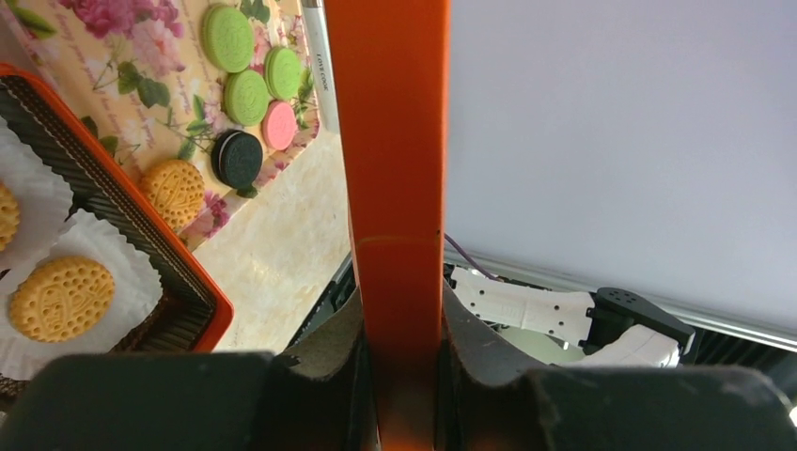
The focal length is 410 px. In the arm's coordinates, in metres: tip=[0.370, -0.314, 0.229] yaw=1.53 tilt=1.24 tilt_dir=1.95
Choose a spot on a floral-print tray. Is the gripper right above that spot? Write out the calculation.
Floral-print tray: pixel (115, 49)
Going straight down, the gripper lands at: (60, 201)
Error right in the image ≈ 0.057 m
Error up in the image ≈ 0.070 m
Image right, in the arm's axes = (cos(yaw), sin(yaw)) = (cos(1.53), sin(1.53)) = (0.041, 0.999)
Image up, in the arm's axes = (-sin(yaw), cos(yaw)) = (-0.999, 0.041)
Move = error right · image right + error up · image up = 0.057 · (0.041, 0.999) + 0.070 · (-0.999, 0.041) = (-0.068, 0.060) m
Target = tip + move = (0.370, -0.314) + (-0.068, 0.060) = (0.302, -0.254) m
Distance to move = √((-0.068)² + 0.060²) = 0.091 m
Lined up (within 0.02 m)? 0.091 ≥ 0.02, so no
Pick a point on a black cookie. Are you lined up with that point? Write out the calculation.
Black cookie: pixel (236, 157)
Going straight down, the gripper lands at: (60, 201)
Error right in the image ≈ 0.127 m
Error up in the image ≈ -0.013 m, ignoring height (the point only appears above the landing spot because of the viewpoint)
Image right, in the arm's axes = (cos(yaw), sin(yaw)) = (cos(1.53), sin(1.53)) = (0.041, 0.999)
Image up, in the arm's axes = (-sin(yaw), cos(yaw)) = (-0.999, 0.041)
Move = error right · image right + error up · image up = 0.127 · (0.041, 0.999) + (-0.013) · (-0.999, 0.041) = (0.018, 0.126) m
Target = tip + move = (0.370, -0.314) + (0.018, 0.126) = (0.388, -0.188) m
Distance to move = √(0.018² + 0.126²) = 0.127 m
Lined up (within 0.02 m)? 0.127 ≥ 0.02, so no
